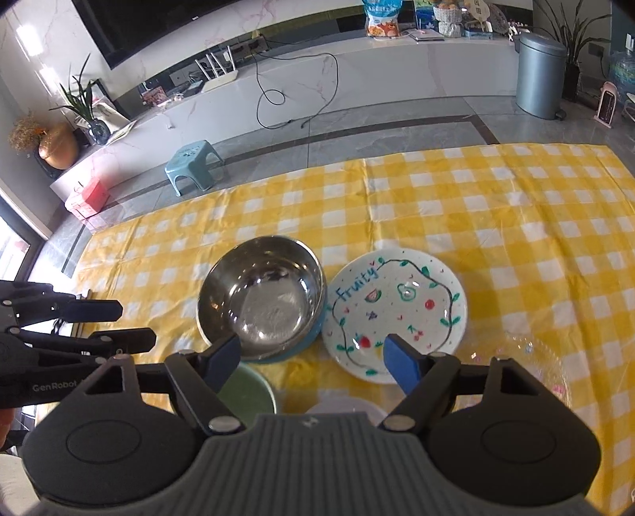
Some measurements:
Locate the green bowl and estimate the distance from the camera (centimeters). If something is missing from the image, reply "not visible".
(245, 397), 26 cm
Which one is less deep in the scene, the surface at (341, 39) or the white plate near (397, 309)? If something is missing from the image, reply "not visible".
The white plate near (397, 309).
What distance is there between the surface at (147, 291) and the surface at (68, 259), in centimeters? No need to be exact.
Around 169 cm.
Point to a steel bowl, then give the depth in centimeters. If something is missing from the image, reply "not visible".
(261, 297), 30 cm
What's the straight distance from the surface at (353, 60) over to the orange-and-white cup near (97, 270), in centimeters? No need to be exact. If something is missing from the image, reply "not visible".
not visible
